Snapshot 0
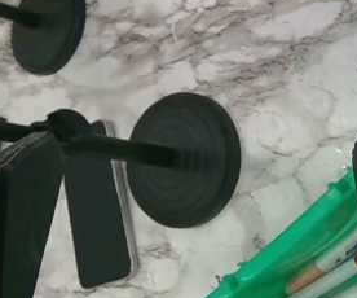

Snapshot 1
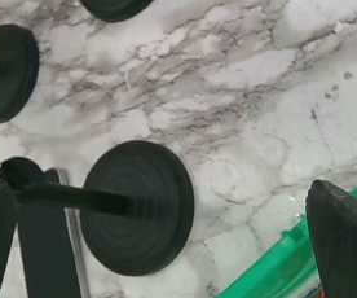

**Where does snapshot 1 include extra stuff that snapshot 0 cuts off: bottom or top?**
top

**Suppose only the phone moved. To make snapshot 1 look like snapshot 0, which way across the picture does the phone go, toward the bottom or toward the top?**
toward the top

